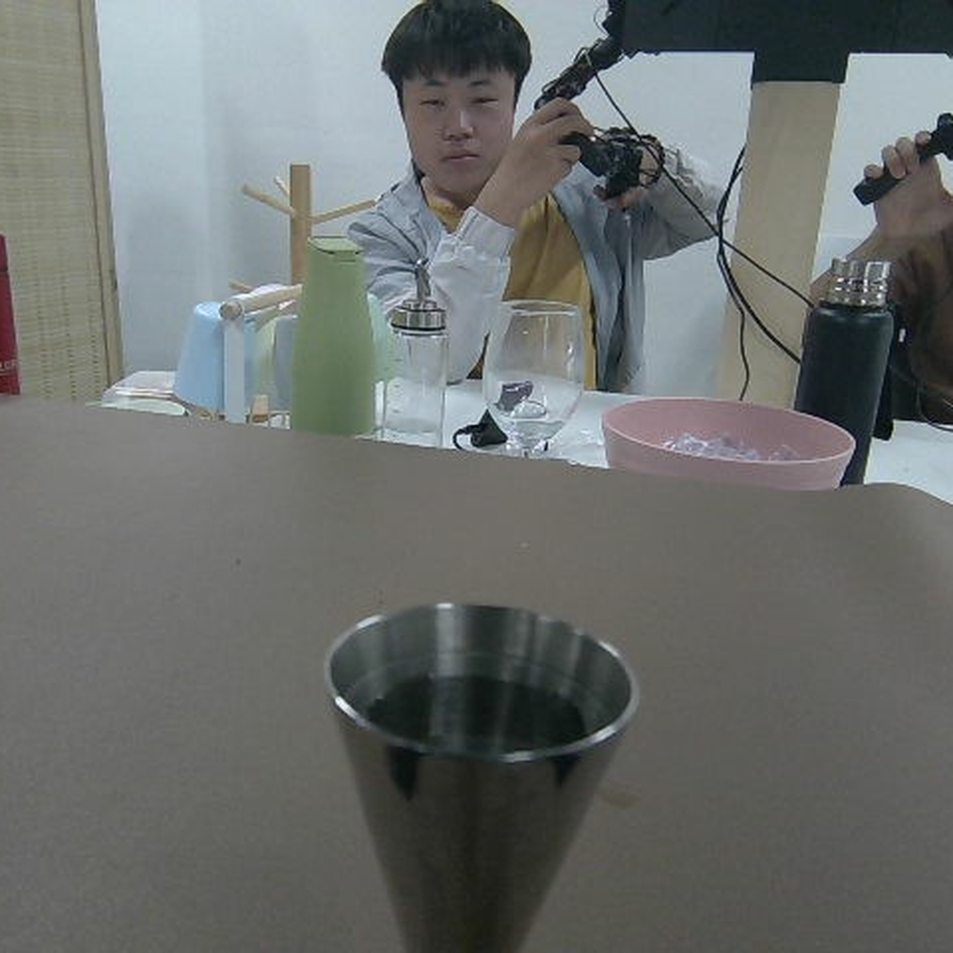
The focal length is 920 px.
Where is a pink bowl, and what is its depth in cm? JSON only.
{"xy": [822, 471], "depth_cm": 67.1}
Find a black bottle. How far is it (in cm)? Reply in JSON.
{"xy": [848, 328], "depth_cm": 80.3}
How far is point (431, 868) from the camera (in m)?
0.129
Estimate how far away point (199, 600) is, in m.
0.415
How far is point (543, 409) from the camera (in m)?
0.695
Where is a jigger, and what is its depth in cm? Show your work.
Pixel: (483, 715)
Edge pixels: (459, 607), (542, 897)
Apparent size = sqrt((542 - 459)**2 + (897 - 607)**2) = 302 px
True size ~ 4.8 cm
Depth = focal length * true size / apparent size = 920 * 4.8 / 302 = 14.6 cm
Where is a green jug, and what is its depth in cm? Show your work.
Pixel: (332, 362)
Edge pixels: (297, 334), (372, 336)
Apparent size = sqrt((372 - 297)**2 + (336 - 334)**2) = 75 px
True size ~ 5.9 cm
Depth = focal length * true size / apparent size = 920 * 5.9 / 75 = 72.4 cm
